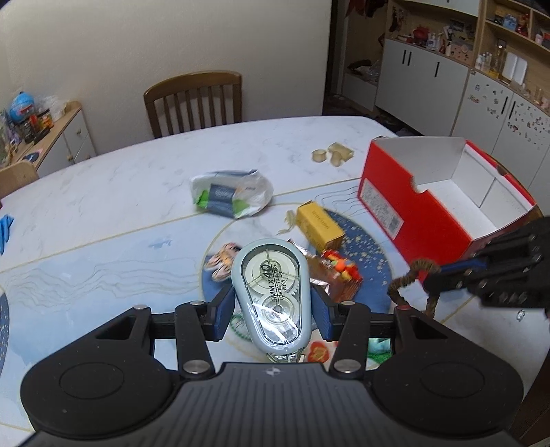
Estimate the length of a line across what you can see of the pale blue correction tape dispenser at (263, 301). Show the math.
True span ≈ 4.2 cm
Edge pixels: (239, 304), (310, 297)
Span in pixels = √((310 − 239)² + (304 − 297)²) = 71 px
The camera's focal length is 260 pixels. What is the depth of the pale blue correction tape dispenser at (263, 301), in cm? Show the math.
Depth = focal length × true span / span in pixels = 260 × 4.2 / 71 = 15.4 cm
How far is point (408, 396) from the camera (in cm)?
4.3
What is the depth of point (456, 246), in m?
0.231
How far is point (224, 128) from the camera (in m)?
0.599
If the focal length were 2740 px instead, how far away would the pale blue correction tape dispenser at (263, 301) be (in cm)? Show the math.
Depth = focal length × true span / span in pixels = 2740 × 4.2 / 71 = 162.1 cm
